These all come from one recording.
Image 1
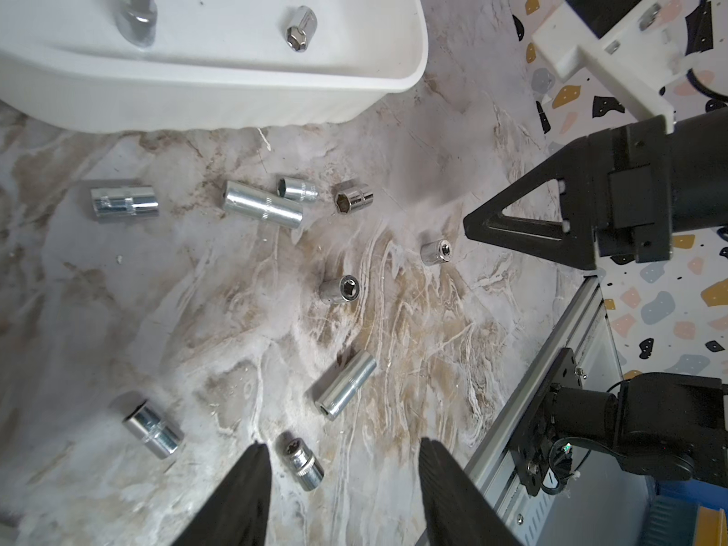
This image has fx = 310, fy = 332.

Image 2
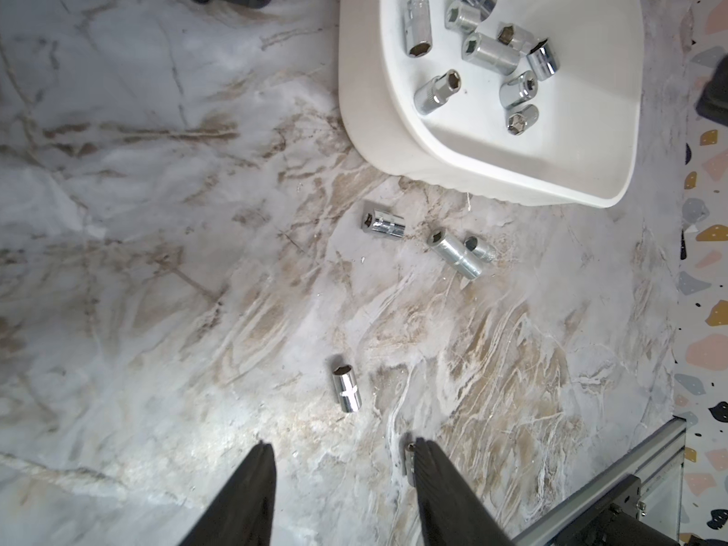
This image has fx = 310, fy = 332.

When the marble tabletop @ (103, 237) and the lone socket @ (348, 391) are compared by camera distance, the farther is the lone socket.
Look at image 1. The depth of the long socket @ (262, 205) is 18 cm.
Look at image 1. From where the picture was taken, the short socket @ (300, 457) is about 17 cm away.
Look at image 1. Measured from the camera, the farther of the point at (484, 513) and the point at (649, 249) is the point at (649, 249).
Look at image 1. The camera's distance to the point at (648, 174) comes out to 16 cm.
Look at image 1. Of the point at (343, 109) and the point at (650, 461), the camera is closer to the point at (343, 109).
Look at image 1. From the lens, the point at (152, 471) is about 14 cm away.
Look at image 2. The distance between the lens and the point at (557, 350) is 33 cm.
